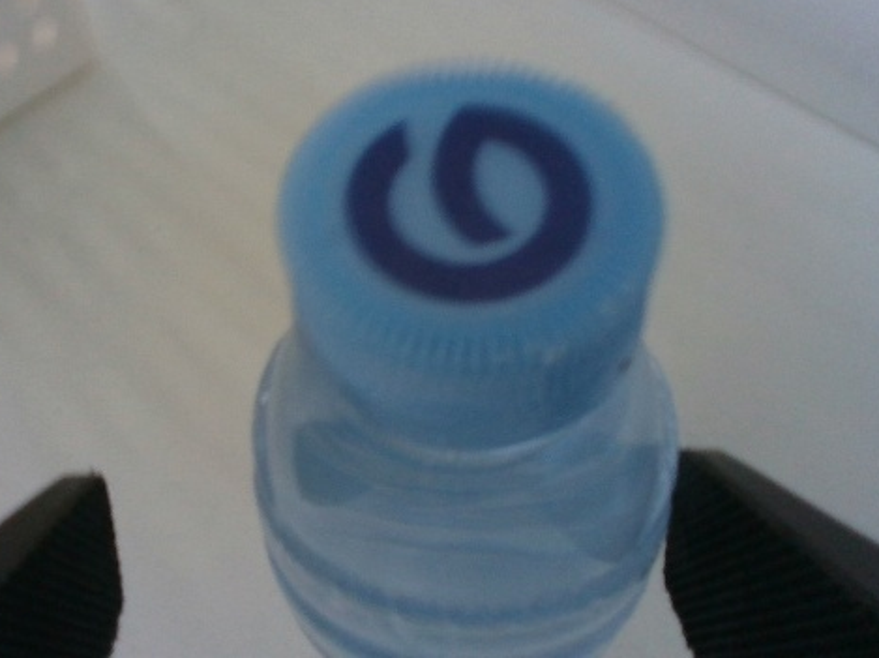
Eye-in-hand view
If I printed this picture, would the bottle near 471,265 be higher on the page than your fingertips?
Yes.

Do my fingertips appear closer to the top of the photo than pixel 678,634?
Yes.

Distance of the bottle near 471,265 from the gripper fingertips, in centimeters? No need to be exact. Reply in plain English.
Right now, the bottle near 471,265 is 13 cm from the gripper tips.

